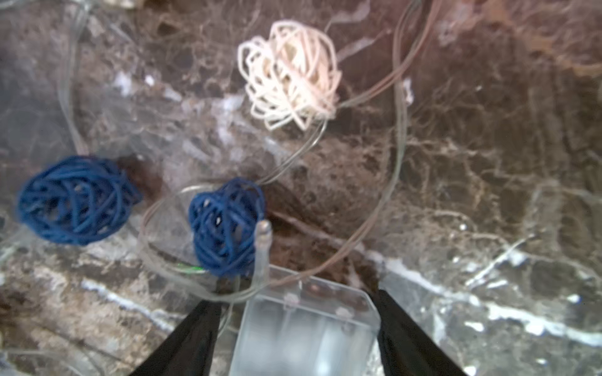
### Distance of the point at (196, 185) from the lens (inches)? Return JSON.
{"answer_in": 3.5}

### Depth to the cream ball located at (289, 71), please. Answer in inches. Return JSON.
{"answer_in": 3.0}

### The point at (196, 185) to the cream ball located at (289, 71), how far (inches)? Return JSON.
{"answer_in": 2.2}

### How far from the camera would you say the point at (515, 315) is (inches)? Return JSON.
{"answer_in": 3.8}

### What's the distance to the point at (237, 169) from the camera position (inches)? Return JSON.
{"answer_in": 3.4}

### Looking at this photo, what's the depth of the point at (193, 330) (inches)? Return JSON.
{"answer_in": 2.9}

